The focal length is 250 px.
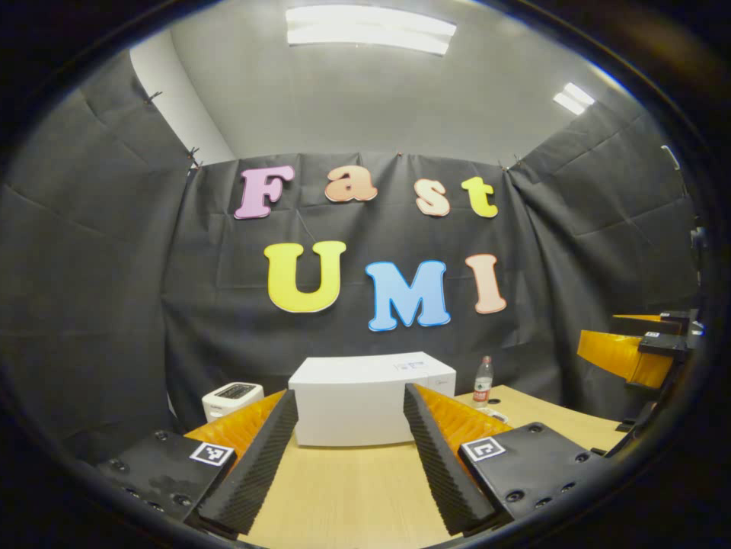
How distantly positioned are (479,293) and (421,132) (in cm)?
219.2

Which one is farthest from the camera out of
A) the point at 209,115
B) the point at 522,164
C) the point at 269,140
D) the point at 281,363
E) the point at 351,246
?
the point at 269,140

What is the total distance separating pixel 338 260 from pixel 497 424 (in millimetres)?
969

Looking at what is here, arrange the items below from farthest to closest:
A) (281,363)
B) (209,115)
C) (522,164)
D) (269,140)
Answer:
(269,140) → (209,115) → (522,164) → (281,363)

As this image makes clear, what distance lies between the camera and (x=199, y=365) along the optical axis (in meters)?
0.788

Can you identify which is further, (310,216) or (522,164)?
(522,164)

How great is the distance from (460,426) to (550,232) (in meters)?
1.457

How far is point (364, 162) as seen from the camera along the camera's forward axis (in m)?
1.204

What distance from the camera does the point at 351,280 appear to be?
1004 millimetres

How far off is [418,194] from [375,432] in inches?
46.34

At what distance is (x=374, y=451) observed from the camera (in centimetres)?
51.8

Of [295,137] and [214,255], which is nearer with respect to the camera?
[214,255]

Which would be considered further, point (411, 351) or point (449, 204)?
point (449, 204)

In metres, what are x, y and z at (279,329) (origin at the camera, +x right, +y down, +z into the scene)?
(-0.338, 0.251, 0.901)

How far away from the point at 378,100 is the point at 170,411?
3.093 meters

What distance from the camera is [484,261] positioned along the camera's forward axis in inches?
43.36

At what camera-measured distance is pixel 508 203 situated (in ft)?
4.045

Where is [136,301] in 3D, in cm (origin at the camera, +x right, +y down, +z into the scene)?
(-90.5, 12.1, 64.0)

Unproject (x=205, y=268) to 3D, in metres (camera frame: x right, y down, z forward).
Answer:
(-0.703, -0.031, 0.904)

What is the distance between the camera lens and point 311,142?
2370mm

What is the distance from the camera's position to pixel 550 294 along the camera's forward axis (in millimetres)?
1024

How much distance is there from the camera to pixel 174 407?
0.698m

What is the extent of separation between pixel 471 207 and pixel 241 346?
1353 millimetres
